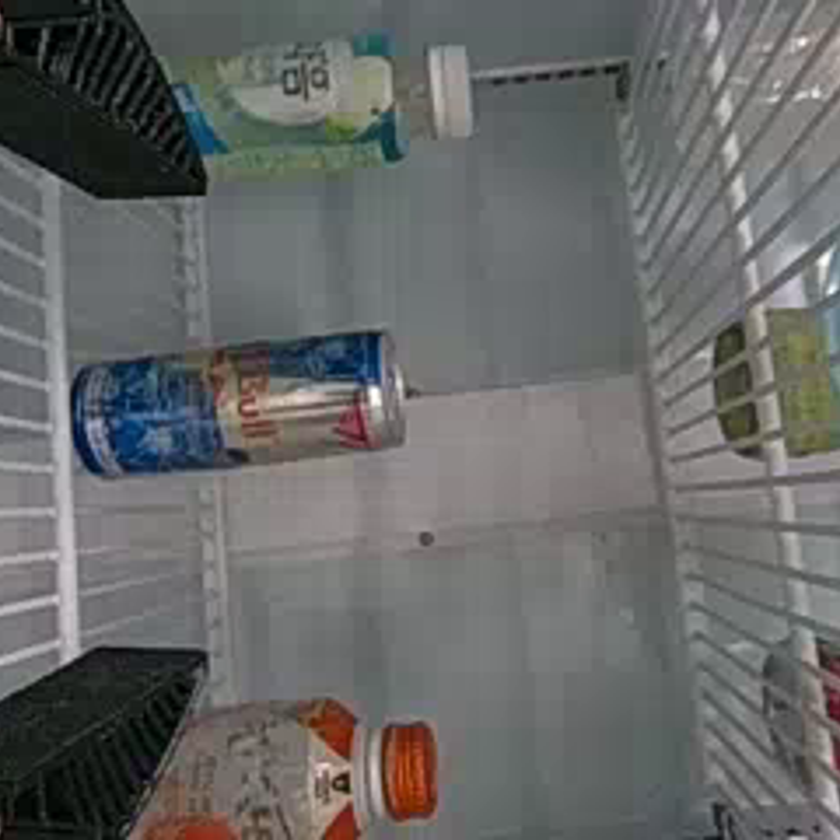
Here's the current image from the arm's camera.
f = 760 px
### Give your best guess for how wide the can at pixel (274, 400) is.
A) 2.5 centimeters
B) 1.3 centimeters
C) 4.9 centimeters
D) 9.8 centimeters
C

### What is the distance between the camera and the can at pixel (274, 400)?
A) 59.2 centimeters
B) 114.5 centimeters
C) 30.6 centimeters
C

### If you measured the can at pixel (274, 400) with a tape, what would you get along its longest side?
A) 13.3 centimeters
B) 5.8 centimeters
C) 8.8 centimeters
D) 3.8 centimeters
A

